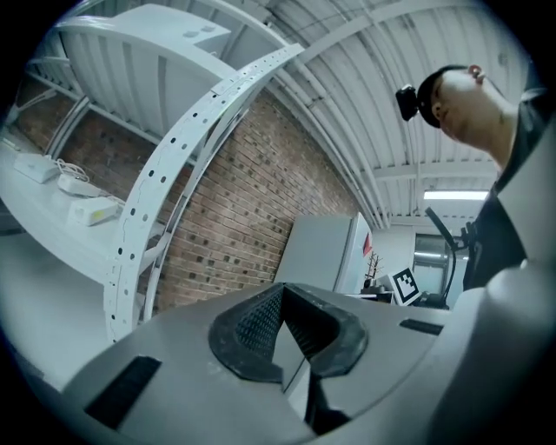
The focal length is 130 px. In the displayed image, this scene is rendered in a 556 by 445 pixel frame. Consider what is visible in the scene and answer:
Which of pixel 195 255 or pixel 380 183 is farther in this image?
pixel 380 183

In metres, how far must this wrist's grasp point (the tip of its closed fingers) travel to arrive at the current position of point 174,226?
0.721

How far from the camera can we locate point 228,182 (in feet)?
2.760

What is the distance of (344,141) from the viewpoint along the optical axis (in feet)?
5.369

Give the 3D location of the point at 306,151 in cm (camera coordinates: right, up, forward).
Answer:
(28.6, 76.6, 133.2)

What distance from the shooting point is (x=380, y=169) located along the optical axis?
1.778m

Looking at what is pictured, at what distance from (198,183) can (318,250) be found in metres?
0.889

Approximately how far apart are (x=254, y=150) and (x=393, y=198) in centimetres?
297.2

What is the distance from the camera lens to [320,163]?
4.907 feet

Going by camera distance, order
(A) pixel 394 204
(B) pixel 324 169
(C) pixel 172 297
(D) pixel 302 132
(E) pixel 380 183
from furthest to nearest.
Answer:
(A) pixel 394 204 → (E) pixel 380 183 → (B) pixel 324 169 → (D) pixel 302 132 → (C) pixel 172 297

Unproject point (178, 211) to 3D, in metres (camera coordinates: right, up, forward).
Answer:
(-0.526, 0.048, 0.577)

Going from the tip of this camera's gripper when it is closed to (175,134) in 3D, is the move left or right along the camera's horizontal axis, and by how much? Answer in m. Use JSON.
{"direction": "left", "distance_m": 0.163}

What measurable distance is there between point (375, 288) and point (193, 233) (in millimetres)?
881

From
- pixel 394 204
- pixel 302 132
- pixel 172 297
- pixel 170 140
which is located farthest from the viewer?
pixel 394 204

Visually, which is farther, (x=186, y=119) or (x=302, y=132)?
(x=302, y=132)

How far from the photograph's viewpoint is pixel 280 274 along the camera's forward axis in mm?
1000

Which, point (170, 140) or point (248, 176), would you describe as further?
point (248, 176)

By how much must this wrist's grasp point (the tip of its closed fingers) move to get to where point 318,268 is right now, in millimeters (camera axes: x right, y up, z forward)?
(237, -251, 687)

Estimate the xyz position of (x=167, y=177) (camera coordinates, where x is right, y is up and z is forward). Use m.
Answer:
(-0.158, 0.061, 0.145)

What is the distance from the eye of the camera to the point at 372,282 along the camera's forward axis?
21.8 centimetres

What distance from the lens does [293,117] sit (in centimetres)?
119.7

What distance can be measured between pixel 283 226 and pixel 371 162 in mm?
1882

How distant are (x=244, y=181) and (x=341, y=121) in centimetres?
112.4

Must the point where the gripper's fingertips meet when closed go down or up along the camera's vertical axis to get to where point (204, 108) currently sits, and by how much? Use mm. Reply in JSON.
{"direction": "up", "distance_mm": 242}

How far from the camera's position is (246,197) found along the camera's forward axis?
934mm

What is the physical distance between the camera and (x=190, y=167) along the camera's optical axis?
66.4cm

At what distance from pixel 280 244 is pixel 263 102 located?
1.337 m
